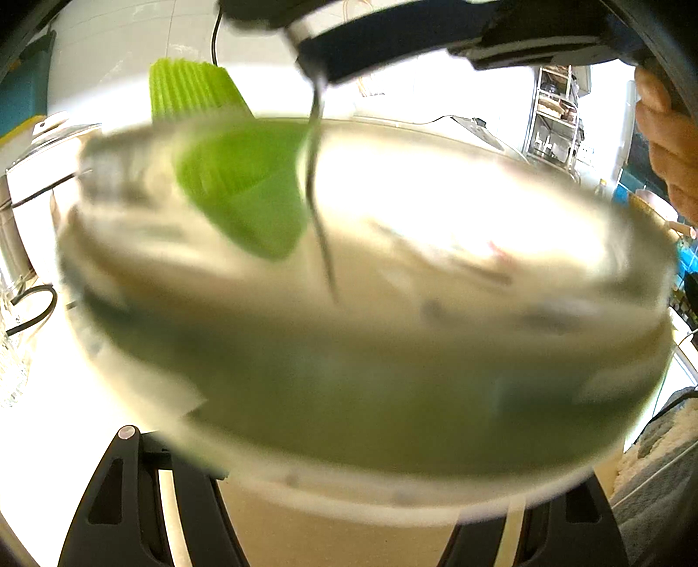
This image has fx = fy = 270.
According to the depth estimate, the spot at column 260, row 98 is 39.8 cm from the camera.
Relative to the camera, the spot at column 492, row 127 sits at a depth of 49.8 cm.
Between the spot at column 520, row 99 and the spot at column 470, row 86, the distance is 28.6 cm.
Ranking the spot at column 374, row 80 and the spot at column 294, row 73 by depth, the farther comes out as the spot at column 374, row 80.
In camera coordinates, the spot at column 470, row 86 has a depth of 48.2 cm.
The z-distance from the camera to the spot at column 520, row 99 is 55.8 cm.
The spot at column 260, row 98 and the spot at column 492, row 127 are 54.5 cm apart.
